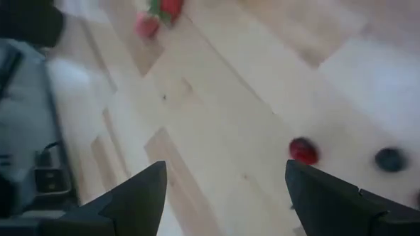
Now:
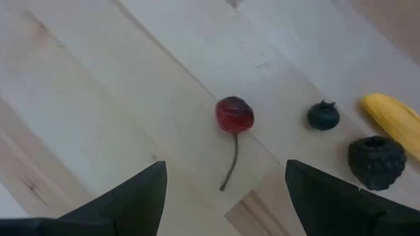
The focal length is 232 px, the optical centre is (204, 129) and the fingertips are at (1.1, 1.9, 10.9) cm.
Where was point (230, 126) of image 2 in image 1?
[299, 159]
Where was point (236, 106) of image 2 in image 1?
[302, 145]
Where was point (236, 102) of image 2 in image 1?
[302, 142]
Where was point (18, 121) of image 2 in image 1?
[170, 142]
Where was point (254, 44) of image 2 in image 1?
[330, 96]
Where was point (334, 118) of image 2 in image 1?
[397, 162]
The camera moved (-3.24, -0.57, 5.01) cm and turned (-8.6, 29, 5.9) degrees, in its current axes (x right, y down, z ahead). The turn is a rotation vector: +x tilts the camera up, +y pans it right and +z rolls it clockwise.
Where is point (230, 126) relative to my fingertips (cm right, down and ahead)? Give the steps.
Same point in image 1: (299, 159)
Lens distortion: small
Without the rotation = (299, 159) rotated by (8.6, -29, -5.9) degrees = (177, 119)
Disparity in x = 177 - 230 = -53 px
Pixels from centre = 177 - 204 = -27 px
Depth = (focal length * move right - pixels from centre * move ahead) / disparity = (232 * (-3.24) - (-27) * 5.01) / (-53) = (-751.68 - (-135.27)) / (-53) = -616.41 / (-53) = 11.6 cm
Right of the camera = (x - centre x) * depth / focal length = (230 - 204) * 11.6 / 232 = 1.3 cm
Down from the camera = (y - centre y) * depth / focal length = (126 - 129) * 11.6 / 232 = -0.1 cm
From the fingertips = (right, down, depth) - fingertips = (1.3, -0.1, 11.6) - (1.1, 1.9, 10.9) = (0.2, -2.0, 0.7) cm
Would closing now pinch that exact spot? maybe
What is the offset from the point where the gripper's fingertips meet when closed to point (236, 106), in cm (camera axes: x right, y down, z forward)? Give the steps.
Same point in image 1: (302, 145)
Lens distortion: small
Without the rotation = (302, 145) rotated by (8.6, -29, -5.9) degrees = (179, 106)
Disparity in x = 179 - 236 = -57 px
Pixels from centre = 179 - 204 = -25 px
Depth = (focal length * move right - pixels from centre * move ahead) / disparity = (232 * (-3.24) - (-25) * 5.01) / (-57) = (-751.68 - (-125.25)) / (-57) = -626.43 / (-57) = 11.0 cm
Right of the camera = (x - centre x) * depth / focal length = (236 - 204) * 11.0 / 232 = 1.5 cm
Down from the camera = (y - centre y) * depth / focal length = (106 - 129) * 11.0 / 232 = -1.1 cm
From the fingertips = (right, down, depth) - fingertips = (1.5, -1.1, 11.0) - (1.1, 1.9, 10.9) = (0.4, -3.0, 0.1) cm
Would closing now pinch that exact spot? no
